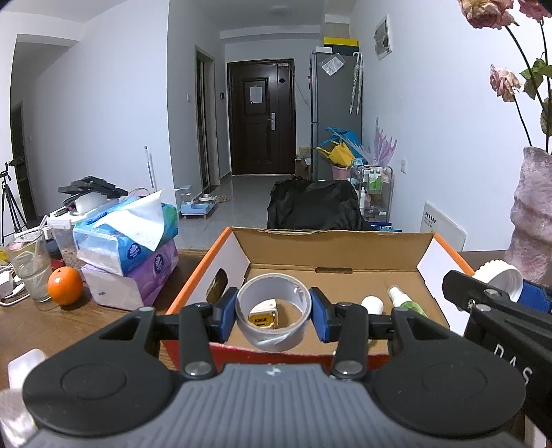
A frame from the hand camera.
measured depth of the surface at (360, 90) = 240 centimetres
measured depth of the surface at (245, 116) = 418 centimetres
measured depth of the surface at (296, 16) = 289 centimetres
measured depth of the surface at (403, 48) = 124 centimetres
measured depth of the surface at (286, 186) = 138 centimetres
